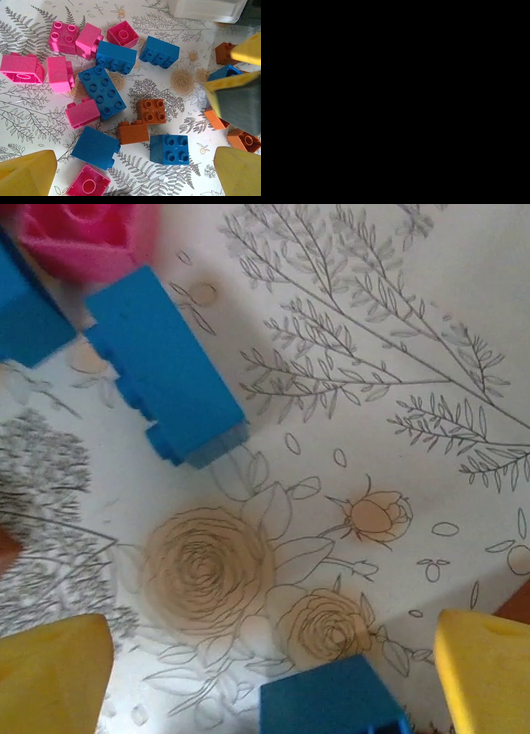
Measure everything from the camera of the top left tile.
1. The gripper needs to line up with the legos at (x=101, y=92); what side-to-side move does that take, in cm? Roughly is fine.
left 4 cm
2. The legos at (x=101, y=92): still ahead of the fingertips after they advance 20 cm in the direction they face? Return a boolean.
false
